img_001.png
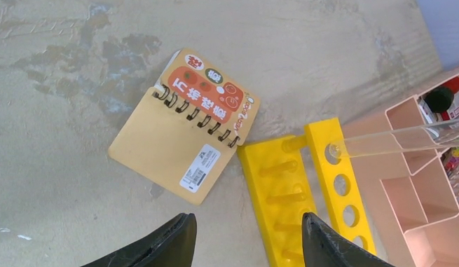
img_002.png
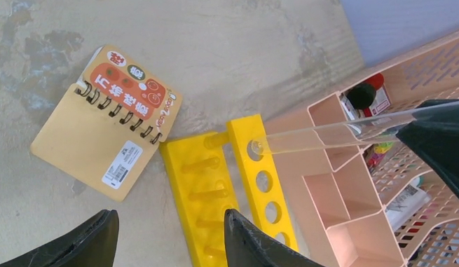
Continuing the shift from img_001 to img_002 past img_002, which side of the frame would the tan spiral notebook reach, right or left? Left.
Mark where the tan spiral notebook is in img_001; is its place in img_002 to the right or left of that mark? Left.
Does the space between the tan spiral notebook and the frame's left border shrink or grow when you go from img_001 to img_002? Shrink.
